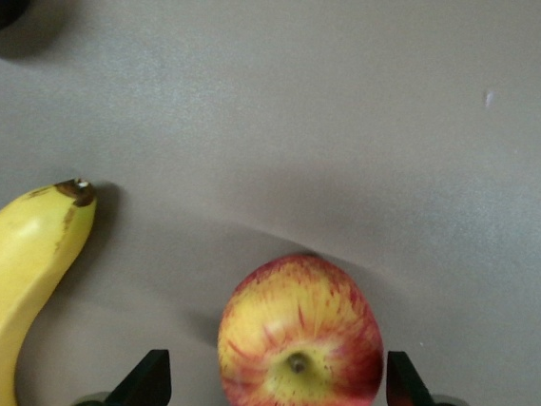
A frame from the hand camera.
### Could the gripper sweep through the whole right half of the photo and hit the long curved yellow banana located at 28,276?
no

### If you spun the picture half a turn, which of the small round red-and-yellow streaked apple located at 300,359 or the long curved yellow banana located at 28,276 would sit higher in the frame?
the small round red-and-yellow streaked apple

### Which should a helper touch first if told to work through the objects from right to left in this photo, the long curved yellow banana located at 28,276 or the small round red-and-yellow streaked apple located at 300,359?
the small round red-and-yellow streaked apple

